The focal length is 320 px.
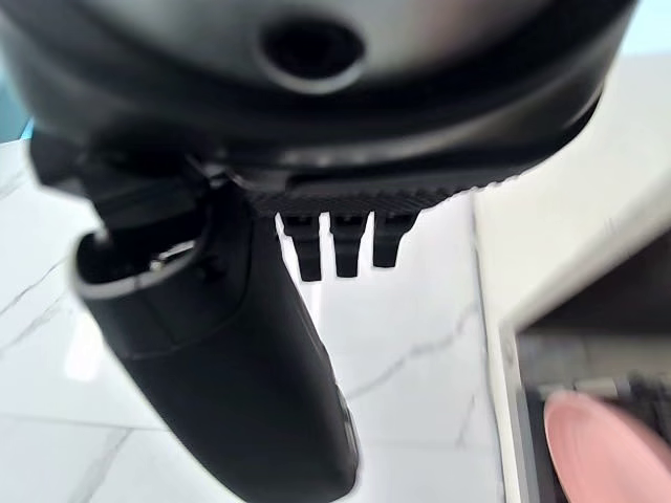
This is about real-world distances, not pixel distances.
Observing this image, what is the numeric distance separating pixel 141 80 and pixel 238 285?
35 millimetres

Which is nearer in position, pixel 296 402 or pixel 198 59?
pixel 198 59

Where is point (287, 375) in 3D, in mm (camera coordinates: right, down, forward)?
(-11, 26, 74)

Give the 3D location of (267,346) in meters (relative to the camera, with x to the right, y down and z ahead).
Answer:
(-0.014, 0.018, 0.068)

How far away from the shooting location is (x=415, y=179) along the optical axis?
62 mm

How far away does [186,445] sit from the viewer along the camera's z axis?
0.076 metres

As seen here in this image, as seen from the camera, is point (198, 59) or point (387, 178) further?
point (387, 178)

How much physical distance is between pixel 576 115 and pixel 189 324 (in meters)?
0.078

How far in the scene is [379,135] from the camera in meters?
0.051

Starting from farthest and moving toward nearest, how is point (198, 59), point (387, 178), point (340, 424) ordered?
point (340, 424)
point (387, 178)
point (198, 59)

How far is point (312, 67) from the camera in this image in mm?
45

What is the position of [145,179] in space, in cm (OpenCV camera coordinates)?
(-3.0, -1.3, 5.0)

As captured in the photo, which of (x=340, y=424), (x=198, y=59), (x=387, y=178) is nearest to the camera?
(x=198, y=59)

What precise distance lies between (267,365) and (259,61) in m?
0.057

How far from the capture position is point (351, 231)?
0.132 m

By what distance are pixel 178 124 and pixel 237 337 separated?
0.128 feet

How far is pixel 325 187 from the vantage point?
6.1cm

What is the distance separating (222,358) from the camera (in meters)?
0.063

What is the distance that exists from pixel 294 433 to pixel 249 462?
0.043ft

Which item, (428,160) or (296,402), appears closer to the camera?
(428,160)

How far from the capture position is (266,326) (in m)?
0.067

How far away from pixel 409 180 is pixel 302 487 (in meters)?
0.091

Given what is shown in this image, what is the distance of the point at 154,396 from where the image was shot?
2.53 inches
